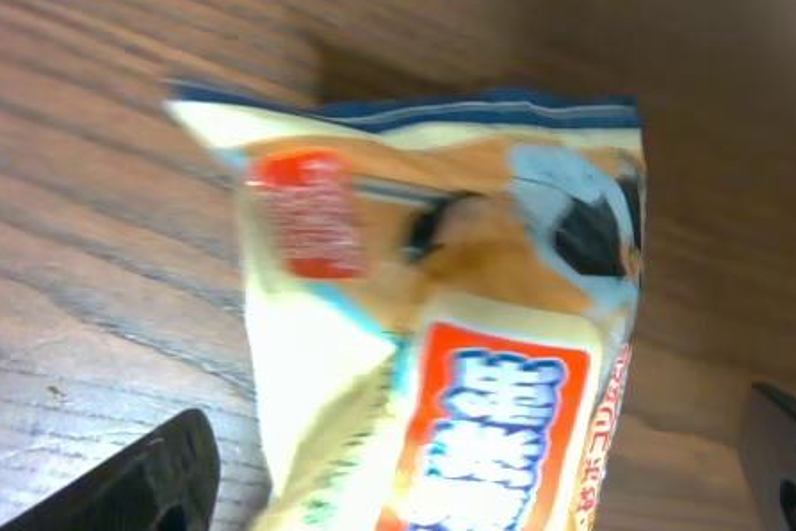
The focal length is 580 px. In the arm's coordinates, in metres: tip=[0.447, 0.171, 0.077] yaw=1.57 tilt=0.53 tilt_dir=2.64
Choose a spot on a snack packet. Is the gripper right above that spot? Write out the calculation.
Snack packet: at (453, 437)
Where the gripper would land: (431, 413)
Gap right in the image ≈ 0.005 m
Gap up in the image ≈ -0.006 m
Image right, in the arm's axes = (cos(yaw), sin(yaw)) = (cos(1.57), sin(1.57)) = (0.001, 1.000)
Image up, in the arm's axes = (-sin(yaw), cos(yaw)) = (-1.000, 0.001)
Move = gap right × image right + gap up × image up = 0.005 × (0.001, 1.000) + (-0.006) × (-1.000, 0.001) = (0.006, 0.005) m
Goal = tip + move = (0.447, 0.171) + (0.006, 0.005) = (0.453, 0.176) m
Distance to move = √(0.006² + 0.005²) = 0.008 m
Lined up (within 0.02 m)? 0.008 < 0.02, so yes
